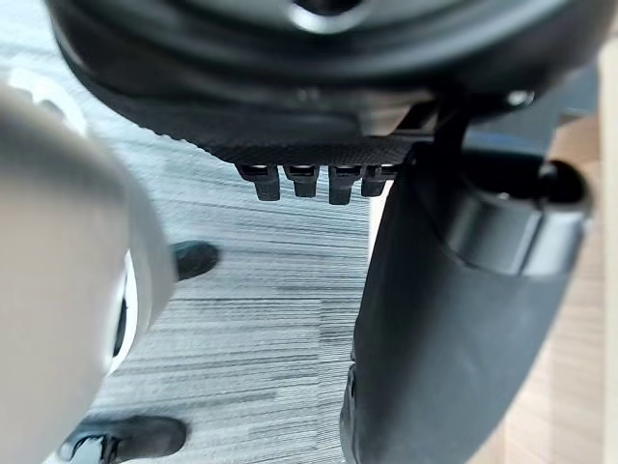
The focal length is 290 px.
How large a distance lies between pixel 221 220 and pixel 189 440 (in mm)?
423

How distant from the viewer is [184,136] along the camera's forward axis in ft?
0.217

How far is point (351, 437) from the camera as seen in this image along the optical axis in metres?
0.081

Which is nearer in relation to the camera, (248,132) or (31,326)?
(248,132)

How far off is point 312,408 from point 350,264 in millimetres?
332

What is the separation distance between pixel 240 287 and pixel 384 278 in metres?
0.570

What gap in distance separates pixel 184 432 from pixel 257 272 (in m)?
0.325

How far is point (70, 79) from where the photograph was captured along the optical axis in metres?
0.503

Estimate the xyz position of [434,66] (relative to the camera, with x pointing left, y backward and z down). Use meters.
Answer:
(-0.016, -0.043, -0.026)

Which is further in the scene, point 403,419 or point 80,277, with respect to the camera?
point 80,277

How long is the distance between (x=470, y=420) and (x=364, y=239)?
660mm

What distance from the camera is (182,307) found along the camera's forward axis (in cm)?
55.5

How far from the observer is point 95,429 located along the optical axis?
489 millimetres

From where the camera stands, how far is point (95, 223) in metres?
0.133

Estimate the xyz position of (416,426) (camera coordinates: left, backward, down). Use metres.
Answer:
(-0.021, -0.064, 0.040)

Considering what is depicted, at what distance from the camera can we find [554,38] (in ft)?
0.132

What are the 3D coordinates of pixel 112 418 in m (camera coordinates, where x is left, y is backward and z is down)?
(0.367, -0.502, 0.301)

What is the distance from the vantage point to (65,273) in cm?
11.6

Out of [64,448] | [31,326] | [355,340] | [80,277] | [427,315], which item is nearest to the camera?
[427,315]

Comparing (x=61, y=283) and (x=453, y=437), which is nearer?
(x=453, y=437)

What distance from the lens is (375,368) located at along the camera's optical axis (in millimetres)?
68

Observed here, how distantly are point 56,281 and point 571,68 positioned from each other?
0.534 ft

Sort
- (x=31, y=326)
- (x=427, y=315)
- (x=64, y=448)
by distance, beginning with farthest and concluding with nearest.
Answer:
(x=64, y=448) > (x=31, y=326) > (x=427, y=315)
